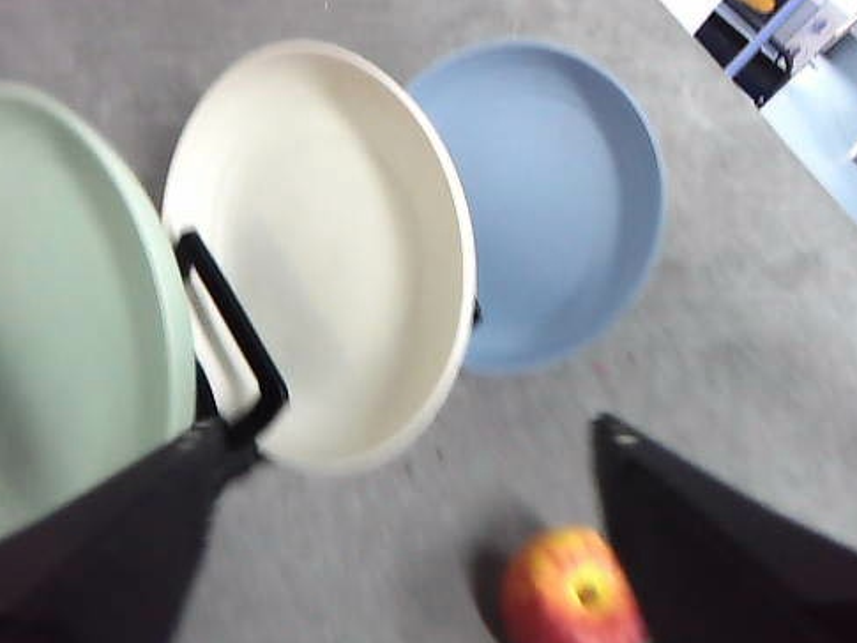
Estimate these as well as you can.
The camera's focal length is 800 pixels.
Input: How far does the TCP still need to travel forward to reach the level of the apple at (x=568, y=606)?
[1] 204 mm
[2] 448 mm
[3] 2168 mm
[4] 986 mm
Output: 1
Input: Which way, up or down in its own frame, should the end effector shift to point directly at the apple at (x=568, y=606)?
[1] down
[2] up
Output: 1
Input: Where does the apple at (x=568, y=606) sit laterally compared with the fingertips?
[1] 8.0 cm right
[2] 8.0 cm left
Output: 1
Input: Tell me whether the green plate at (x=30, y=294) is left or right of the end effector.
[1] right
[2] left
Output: 2
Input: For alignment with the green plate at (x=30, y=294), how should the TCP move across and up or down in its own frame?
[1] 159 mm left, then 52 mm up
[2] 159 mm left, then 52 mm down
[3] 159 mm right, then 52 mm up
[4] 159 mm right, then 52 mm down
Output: 2
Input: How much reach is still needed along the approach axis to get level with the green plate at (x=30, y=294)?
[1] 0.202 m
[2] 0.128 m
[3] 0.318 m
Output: 1
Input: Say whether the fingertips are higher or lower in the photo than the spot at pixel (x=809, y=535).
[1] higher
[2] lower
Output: 1
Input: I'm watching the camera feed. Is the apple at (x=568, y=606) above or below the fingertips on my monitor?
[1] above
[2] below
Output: 2
